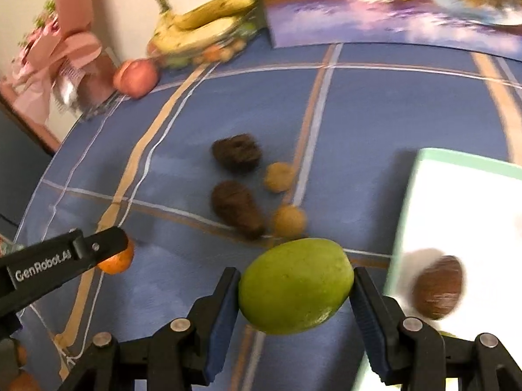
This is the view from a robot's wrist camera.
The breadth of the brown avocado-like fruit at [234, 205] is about 3 cm.
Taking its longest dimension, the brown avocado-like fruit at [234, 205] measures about 5 cm.
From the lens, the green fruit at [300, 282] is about 9 cm away.
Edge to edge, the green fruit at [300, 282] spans 4 cm.
